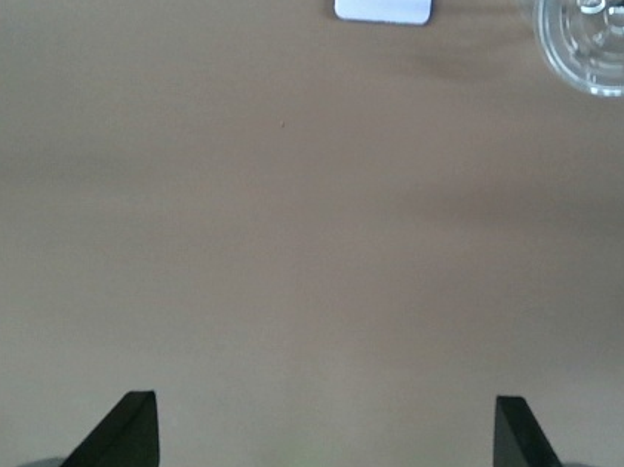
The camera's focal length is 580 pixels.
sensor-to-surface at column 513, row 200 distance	0.507 metres.
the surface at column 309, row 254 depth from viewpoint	0.549 metres.
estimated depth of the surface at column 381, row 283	0.558 metres.
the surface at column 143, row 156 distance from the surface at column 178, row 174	0.034 metres.
